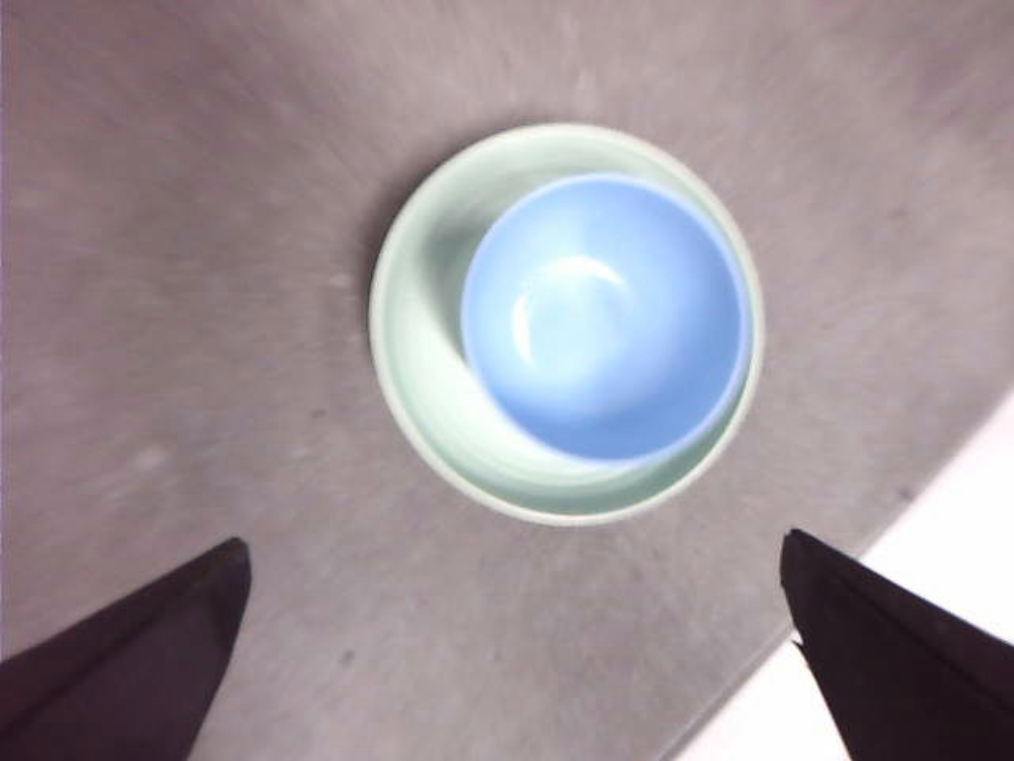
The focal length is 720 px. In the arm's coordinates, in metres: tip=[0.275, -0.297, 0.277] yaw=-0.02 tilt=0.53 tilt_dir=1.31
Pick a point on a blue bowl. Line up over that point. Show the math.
Blue bowl: pixel (607, 328)
Where the gripper would land: (455, 516)
Offset right in the image ≈ 0.082 m
Offset up in the image ≈ 0.100 m
Image right, in the arm's axes = (cos(yaw), sin(yaw)) = (cos(-0.02), sin(-0.02)) = (1.000, -0.020)
Image up, in the arm's axes = (-sin(yaw), cos(yaw)) = (0.020, 1.000)
Move = offset right · image right + offset up · image up = 0.082 · (1.000, -0.020) + 0.100 · (0.020, 1.000) = (0.084, 0.098) m
New position = tip + move = (0.275, -0.297) + (0.084, 0.098) = (0.359, -0.199) m
Length of the move = √(0.084² + 0.098²) = 0.129 m
Lined up already (within 0.02 m)? 0.129 ≥ 0.02, so no
